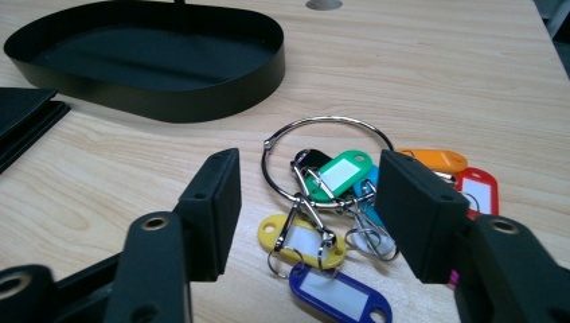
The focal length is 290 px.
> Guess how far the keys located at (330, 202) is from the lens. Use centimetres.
around 16.0 centimetres
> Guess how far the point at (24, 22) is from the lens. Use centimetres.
around 40.9 centimetres
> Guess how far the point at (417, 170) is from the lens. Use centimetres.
around 8.6 centimetres
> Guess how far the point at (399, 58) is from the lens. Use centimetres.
around 28.2 centimetres
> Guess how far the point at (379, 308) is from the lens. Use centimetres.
around 12.7 centimetres
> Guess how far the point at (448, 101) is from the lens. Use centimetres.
around 23.1 centimetres
